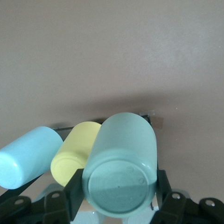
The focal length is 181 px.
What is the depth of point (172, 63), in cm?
33.8
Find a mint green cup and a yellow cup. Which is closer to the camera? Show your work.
Mint green cup: pixel (119, 164), depth ≈ 12.9 cm
Yellow cup: pixel (75, 152), depth ≈ 23.1 cm
Depths: 12.9 < 23.1
Answer: mint green cup
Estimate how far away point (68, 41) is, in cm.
34.8
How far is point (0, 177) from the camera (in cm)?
24.2
